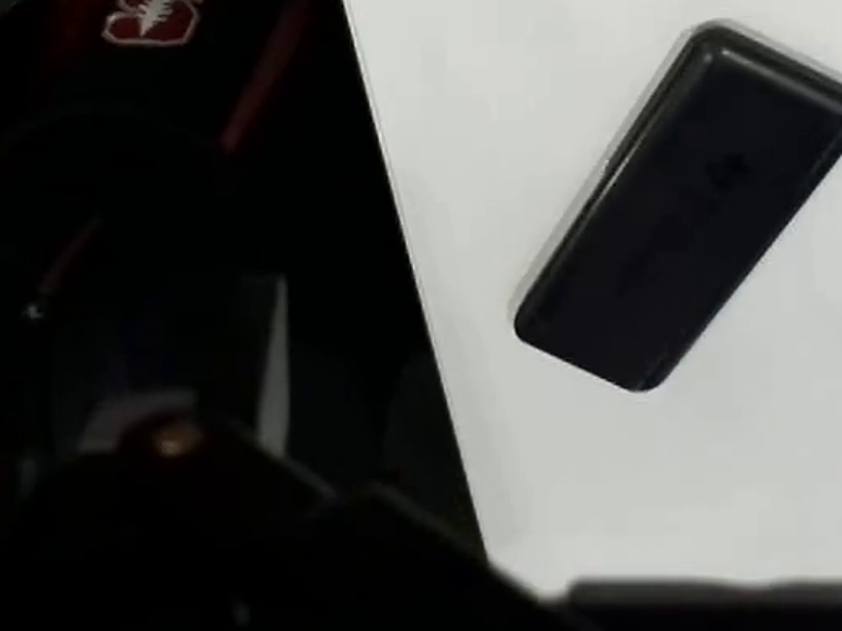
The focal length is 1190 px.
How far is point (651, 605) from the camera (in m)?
0.095
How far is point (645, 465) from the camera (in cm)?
66.3
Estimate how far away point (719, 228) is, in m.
0.556
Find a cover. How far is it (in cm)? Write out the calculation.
Location: (671, 233)
Edges: (606, 160), (760, 262)
Size in pixels = √((760 - 606)² + (262 - 160)²) = 185 px
Real size ≈ 8.9 cm
Depth = focal length · real size / size in pixels = 1190 · 8.9 / 185 = 57.2 cm
